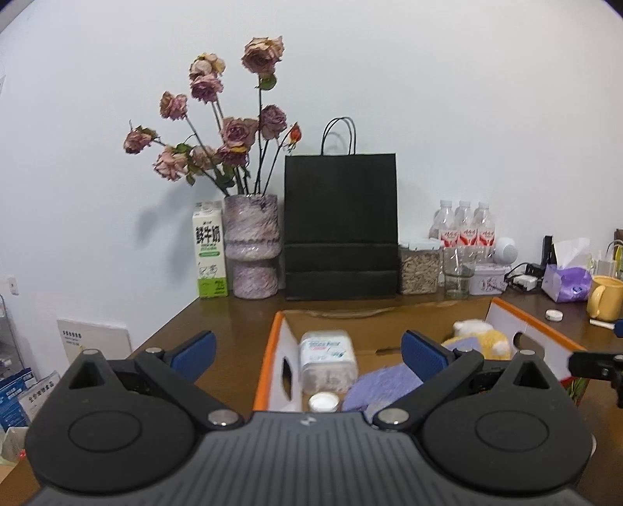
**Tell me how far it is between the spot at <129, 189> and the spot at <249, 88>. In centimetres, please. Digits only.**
46.9

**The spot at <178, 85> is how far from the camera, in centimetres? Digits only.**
68.5

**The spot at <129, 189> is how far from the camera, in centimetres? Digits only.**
74.7

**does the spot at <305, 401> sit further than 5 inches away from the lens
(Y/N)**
Y

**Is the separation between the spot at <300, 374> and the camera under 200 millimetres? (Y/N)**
N

